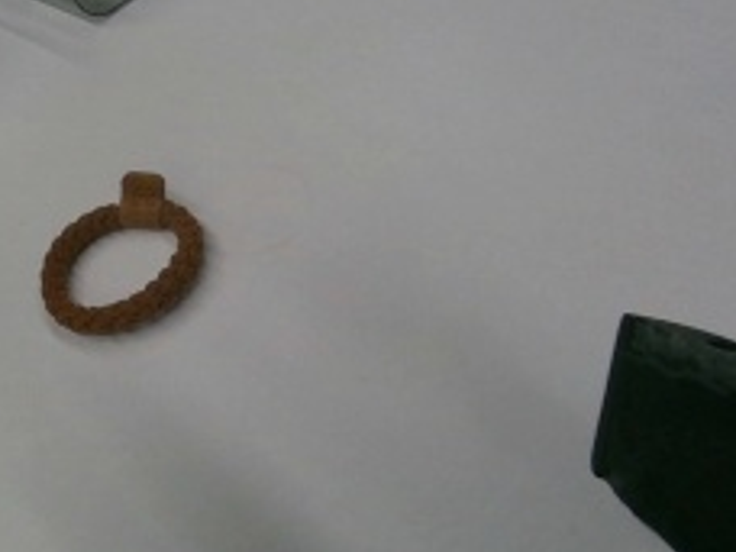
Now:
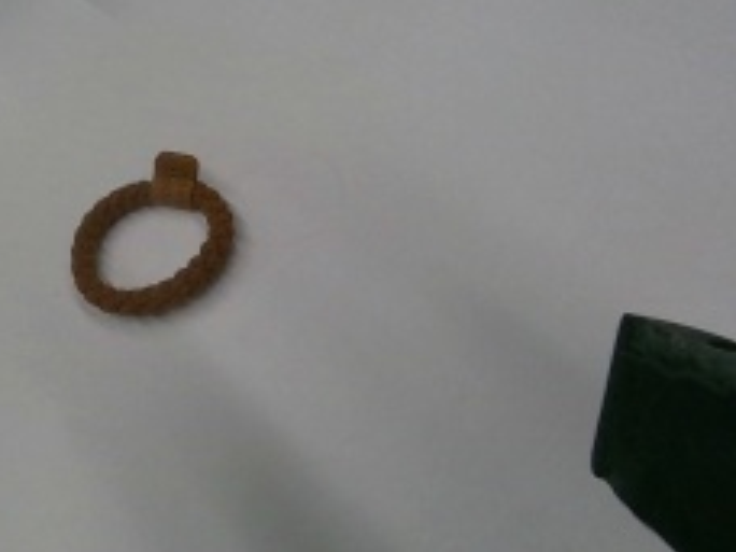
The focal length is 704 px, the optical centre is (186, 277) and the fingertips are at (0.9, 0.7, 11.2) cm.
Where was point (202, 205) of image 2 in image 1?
[171, 222]
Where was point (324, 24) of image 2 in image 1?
[284, 52]
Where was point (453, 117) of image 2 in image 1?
[420, 126]
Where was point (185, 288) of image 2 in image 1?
[156, 301]
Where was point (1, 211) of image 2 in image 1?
out of view
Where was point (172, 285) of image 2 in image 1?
[142, 298]
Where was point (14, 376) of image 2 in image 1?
out of view
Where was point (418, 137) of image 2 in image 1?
[385, 146]
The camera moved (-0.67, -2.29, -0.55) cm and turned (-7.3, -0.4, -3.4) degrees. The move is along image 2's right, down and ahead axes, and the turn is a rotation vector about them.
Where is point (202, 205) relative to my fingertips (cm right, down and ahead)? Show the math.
Match in image 1: (171, 222)
Lens distortion: small
With the camera's turn undone = (171, 222) rotated by (7.3, 0.4, 3.4) degrees = (182, 130)
Shift in y = 130 − 205 = -75 px
Pixels from centre = 130 − 277 = -147 px
Depth = (focal length × move down − pixels from centre × move ahead) / shift = (704 × (-2.29) − (-147) × (-0.55)) / (-75) = (-1612.16 − 80.85) / (-75) = -1693.01 / (-75) = 22.6 cm
Right of the camera = (x − centre x) × depth / focal length = (202 − 186) × 22.6 / 704 = 0.5 cm
Down from the camera = (y − centre y) × depth / focal length = (205 − 277) × 22.6 / 704 = -2.3 cm
From the fingertips = (right, down, depth) − fingertips = (0.5, -2.3, 22.6) − (0.9, 0.7, 11.2) = (-0.4, -3.0, 11.4) cm
Between the fingers? no
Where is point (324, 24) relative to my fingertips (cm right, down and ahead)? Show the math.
Match in image 1: (284, 52)
Lens distortion: small
With the camera's turn undone = (284, 52) rotated by (7.3, 0.4, 3.4) degrees = (311, -45)
Shift in y = -45 − 24 = -69 px
Pixels from centre = -45 − 277 = -322 px
Depth = (focal length × move down − pixels from centre × move ahead) / shift = (704 × (-2.29) − (-322) × (-0.55)) / (-69) = (-1612.16 − 177.1) / (-69) = -1789.26 / (-69) = 25.9 cm
Right of the camera = (x − centre x) × depth / focal length = (324 − 186) × 25.9 / 704 = 5.1 cm
Down from the camera = (y − centre y) × depth / focal length = (24 − 277) × 25.9 / 704 = -9.3 cm
From the fingertips = (right, down, depth) − fingertips = (5.1, -9.3, 25.9) − (0.9, 0.7, 11.2) = (4.2, -10.0, 14.7) cm
Between the fingers? no
